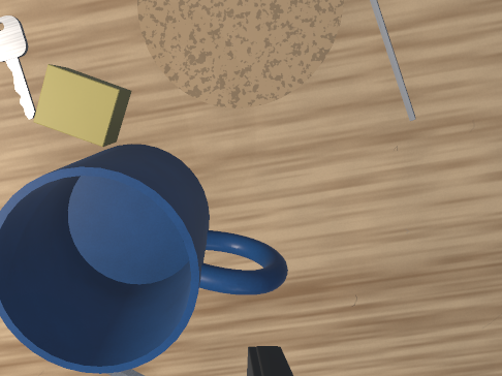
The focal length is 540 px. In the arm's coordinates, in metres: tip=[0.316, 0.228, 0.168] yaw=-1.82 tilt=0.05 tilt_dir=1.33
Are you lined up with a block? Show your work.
Block: pixel (82, 105)
Going straight down, the gripper lands at: (164, 229)
Gap right in the image: about -0.034 m
Gap up in the image: about 0.064 m
Image right, in the arm's axes = (cos(yaw), sin(yaw)) = (cos(-1.82), sin(-1.82)) = (-0.247, -0.969)
Image up, in the arm's axes = (-sin(yaw), cos(yaw)) = (0.969, -0.247)
Move = gap right * image right + gap up * image up = -0.034 * (-0.247, -0.969) + 0.064 * (0.969, -0.247) = (0.070, 0.017) m
Target = tip + move = (0.316, 0.228) + (0.070, 0.017) = (0.386, 0.245) m
Length of the move = sqrt(0.070^2 + 0.017^2) = 0.072 m
Lined up (within 0.02 m)? 0.072 >= 0.02, so no
